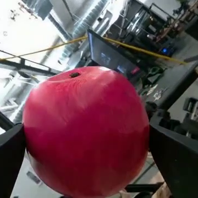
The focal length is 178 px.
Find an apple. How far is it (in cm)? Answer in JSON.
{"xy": [86, 130], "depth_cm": 8.3}
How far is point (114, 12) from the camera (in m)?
4.715
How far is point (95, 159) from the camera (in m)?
0.084
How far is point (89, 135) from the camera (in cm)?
8.3
